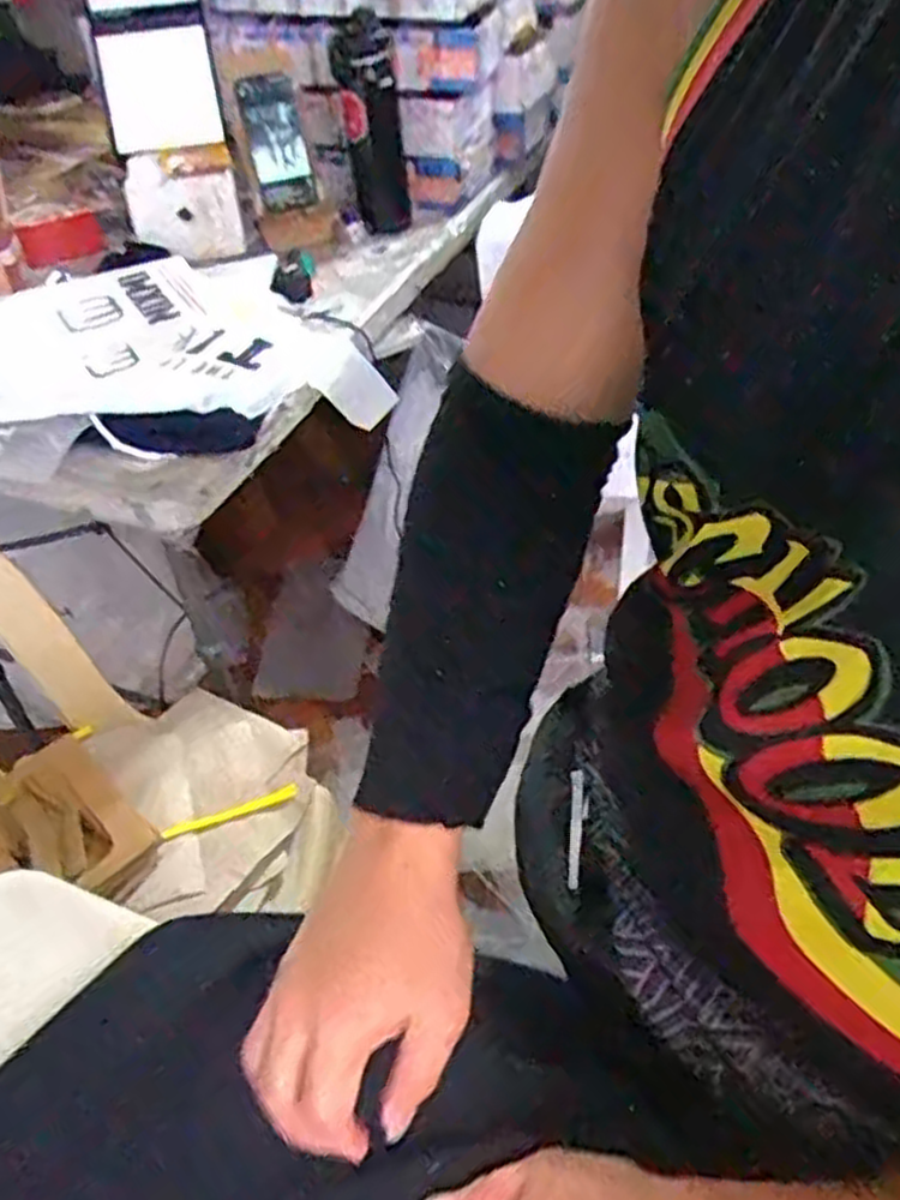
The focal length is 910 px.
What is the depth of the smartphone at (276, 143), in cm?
124.6
